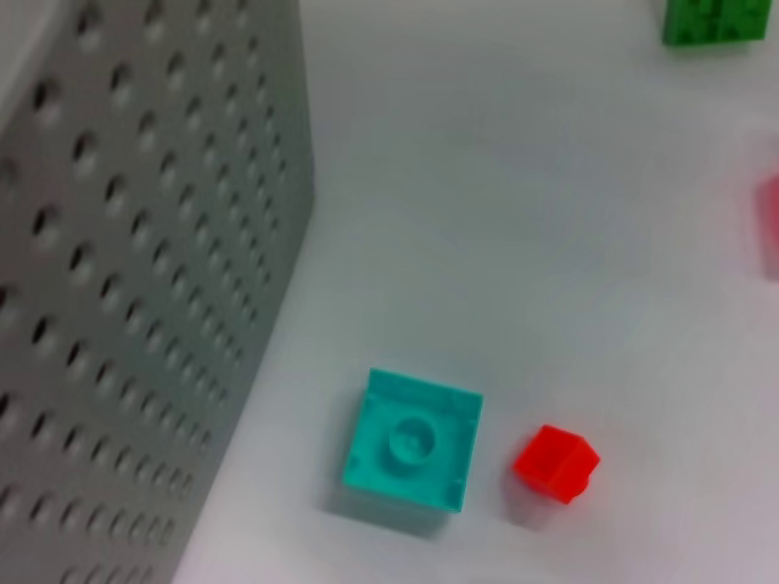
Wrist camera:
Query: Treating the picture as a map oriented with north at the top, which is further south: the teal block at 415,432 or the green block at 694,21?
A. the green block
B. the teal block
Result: B
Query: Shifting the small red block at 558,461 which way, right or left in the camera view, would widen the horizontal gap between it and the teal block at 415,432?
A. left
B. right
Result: B
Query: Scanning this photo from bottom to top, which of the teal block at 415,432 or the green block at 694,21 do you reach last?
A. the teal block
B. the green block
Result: B
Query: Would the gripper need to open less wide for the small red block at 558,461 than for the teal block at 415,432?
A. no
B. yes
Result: B
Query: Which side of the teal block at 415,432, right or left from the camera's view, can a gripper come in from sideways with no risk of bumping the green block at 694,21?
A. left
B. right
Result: A
